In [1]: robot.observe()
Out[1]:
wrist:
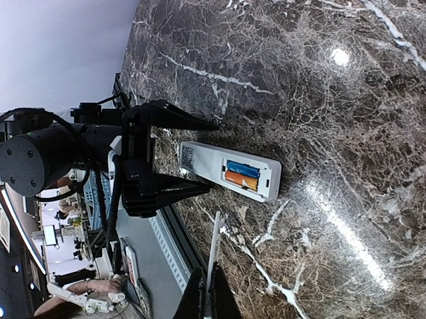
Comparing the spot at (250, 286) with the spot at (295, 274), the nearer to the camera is the spot at (295, 274).
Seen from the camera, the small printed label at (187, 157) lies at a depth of 28.5 centimeters.
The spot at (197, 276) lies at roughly 8.2 centimeters from the camera.
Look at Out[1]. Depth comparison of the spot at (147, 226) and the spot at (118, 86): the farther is the spot at (118, 86).
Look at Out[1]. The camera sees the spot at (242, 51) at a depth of 22.2 centimeters.
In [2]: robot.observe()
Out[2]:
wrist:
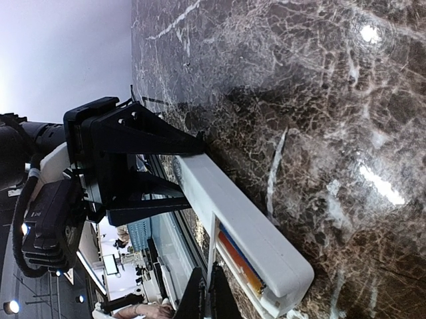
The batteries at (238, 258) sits 9.9 centimeters from the camera.
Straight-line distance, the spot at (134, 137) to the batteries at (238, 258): 9.9 centimeters.
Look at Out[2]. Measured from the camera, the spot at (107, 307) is 81.5 centimeters away.
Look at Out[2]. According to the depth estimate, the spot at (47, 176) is 12.5 centimeters from the camera.
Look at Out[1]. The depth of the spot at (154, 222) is 44.8 centimeters.
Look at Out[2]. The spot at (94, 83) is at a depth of 61.6 centimeters.
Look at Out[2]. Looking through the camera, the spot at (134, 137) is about 14.6 centimeters away.
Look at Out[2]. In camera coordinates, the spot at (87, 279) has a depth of 490.1 centimeters.
